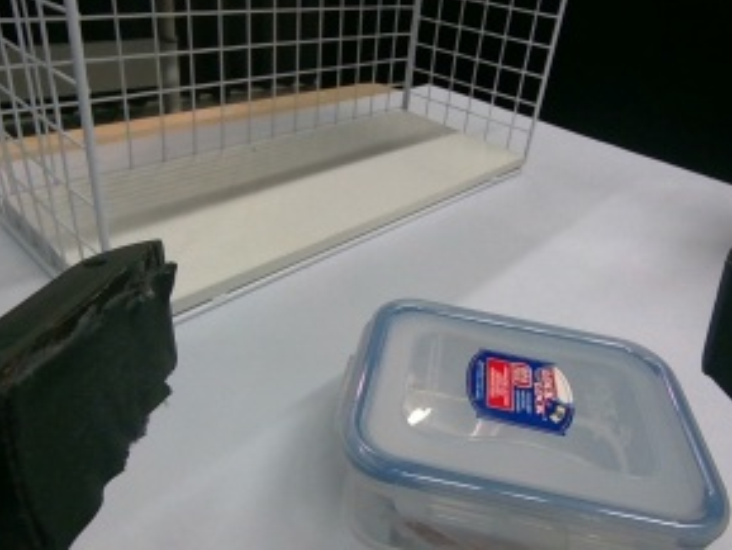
please estimate depth for the red-blue label
Measure in inches. No need to be exact. Tell me briefly.
The red-blue label sits about 7 in away.
Would a ruler show the red-blue label as wider than 3.4 in? (yes/no)
No
